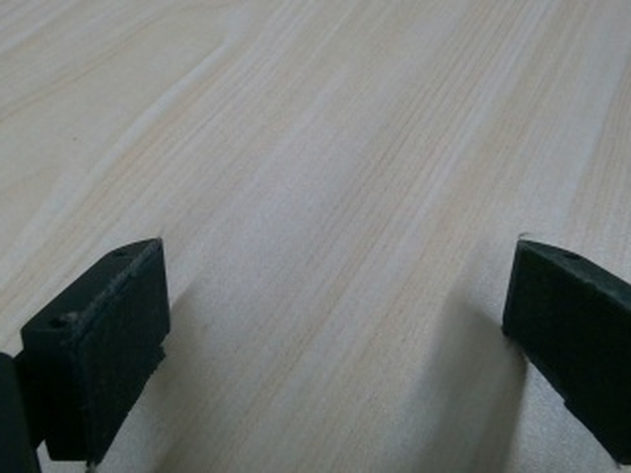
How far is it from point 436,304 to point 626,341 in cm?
4.4

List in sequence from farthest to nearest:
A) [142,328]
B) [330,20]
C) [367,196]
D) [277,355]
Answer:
[330,20]
[367,196]
[277,355]
[142,328]

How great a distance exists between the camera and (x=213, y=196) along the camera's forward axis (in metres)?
0.12

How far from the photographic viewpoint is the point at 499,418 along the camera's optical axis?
0.10 metres

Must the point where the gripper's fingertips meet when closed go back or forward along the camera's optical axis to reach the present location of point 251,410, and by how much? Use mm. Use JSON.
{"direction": "back", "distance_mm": 20}

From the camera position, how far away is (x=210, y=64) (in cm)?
14.3

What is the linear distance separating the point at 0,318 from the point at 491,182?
134mm

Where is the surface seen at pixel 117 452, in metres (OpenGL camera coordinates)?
(-0.042, -0.046, -0.088)

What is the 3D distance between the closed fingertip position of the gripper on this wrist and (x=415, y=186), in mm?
32

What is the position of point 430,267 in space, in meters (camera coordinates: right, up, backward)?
(0.029, -0.008, -0.111)

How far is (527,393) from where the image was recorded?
9.7 centimetres

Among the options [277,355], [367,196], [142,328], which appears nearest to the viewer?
[142,328]

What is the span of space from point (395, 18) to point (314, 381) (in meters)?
0.13

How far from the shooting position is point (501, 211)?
120mm

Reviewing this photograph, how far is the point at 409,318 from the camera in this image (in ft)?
0.34

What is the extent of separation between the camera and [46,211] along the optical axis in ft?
0.37

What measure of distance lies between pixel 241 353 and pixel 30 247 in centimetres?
6.3

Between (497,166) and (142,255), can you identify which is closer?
(142,255)

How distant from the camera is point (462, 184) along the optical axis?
4.86 inches

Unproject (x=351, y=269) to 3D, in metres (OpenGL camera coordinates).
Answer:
(0.009, -0.008, -0.110)

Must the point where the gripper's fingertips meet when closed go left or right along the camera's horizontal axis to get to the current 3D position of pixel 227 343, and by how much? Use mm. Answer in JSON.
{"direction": "left", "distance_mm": 27}

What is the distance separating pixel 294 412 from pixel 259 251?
0.04 meters

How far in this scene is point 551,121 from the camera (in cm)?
13.6

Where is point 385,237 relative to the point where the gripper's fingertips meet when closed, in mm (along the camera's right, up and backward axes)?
(13, 6, -1)

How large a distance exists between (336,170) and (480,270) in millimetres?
48

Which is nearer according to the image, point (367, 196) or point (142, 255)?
point (142, 255)
